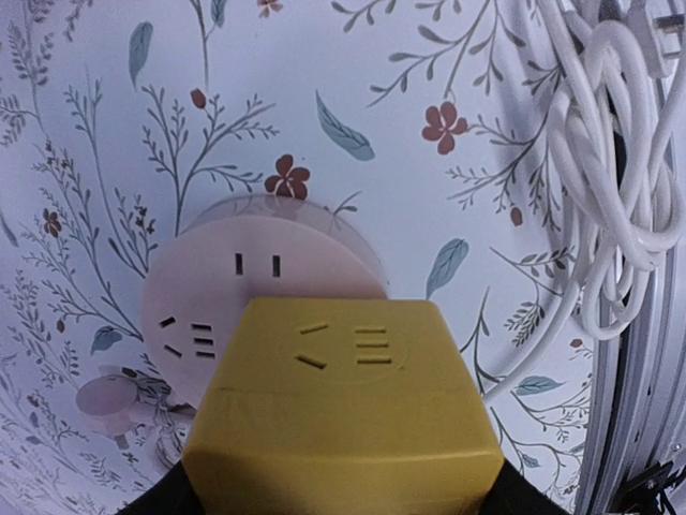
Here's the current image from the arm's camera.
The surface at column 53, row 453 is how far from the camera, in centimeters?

21.4 centimeters

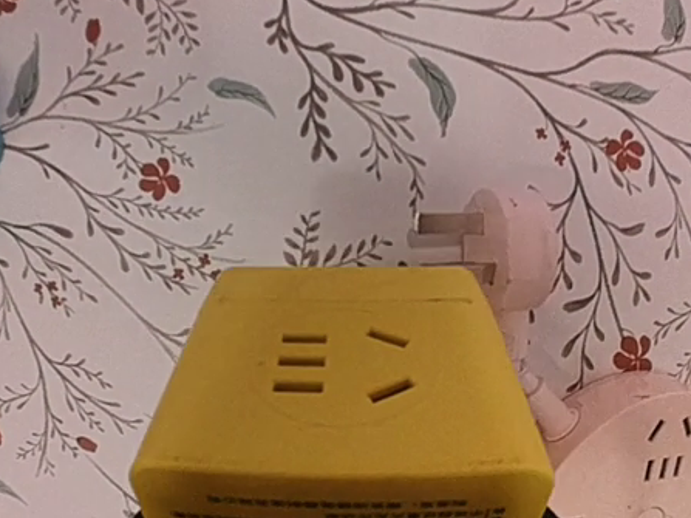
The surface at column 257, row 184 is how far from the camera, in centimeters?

16.7 centimeters

